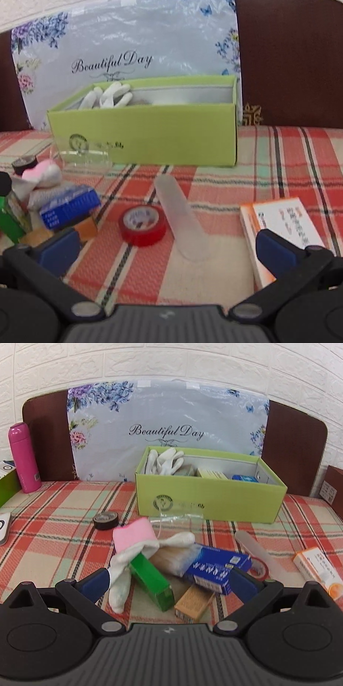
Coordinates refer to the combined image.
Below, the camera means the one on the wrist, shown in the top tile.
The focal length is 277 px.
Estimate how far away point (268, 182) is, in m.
0.331
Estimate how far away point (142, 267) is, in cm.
24.0
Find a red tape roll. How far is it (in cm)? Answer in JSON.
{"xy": [144, 225], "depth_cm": 26.4}
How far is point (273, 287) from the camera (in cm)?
6.6
